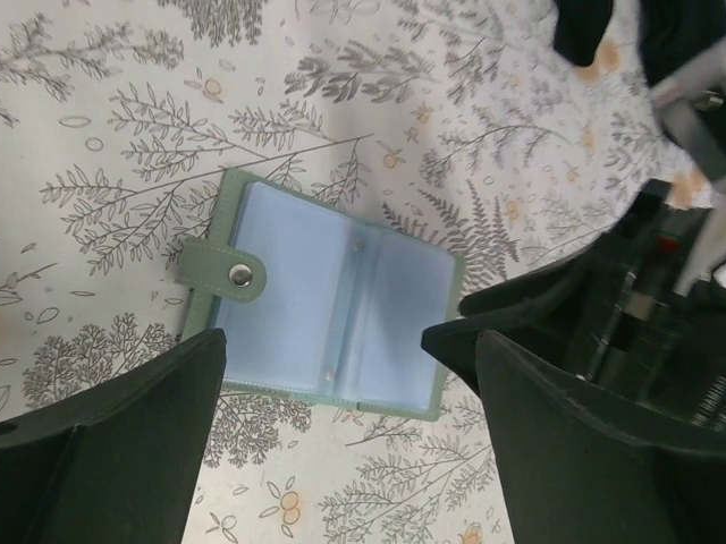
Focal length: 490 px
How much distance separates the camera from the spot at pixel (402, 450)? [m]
0.284 meters
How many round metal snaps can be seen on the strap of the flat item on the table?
There is one round metal snap on the strap.
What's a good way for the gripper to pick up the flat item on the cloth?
Pinch it gently by opposite edges.
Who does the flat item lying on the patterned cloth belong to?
I can't tell from the photo who owns it.
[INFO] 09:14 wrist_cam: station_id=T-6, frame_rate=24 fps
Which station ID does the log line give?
The log line gives the station ID as T-6.
